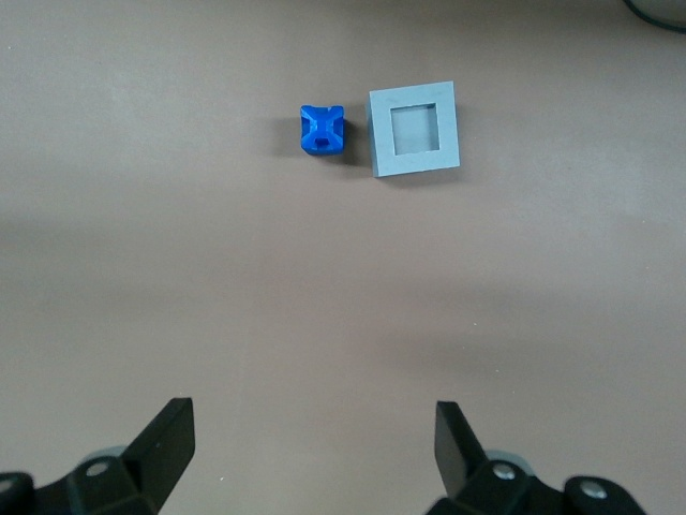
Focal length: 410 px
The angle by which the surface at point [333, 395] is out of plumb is 90°.
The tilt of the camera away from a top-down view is 9°.
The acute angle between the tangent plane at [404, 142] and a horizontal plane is 0°.
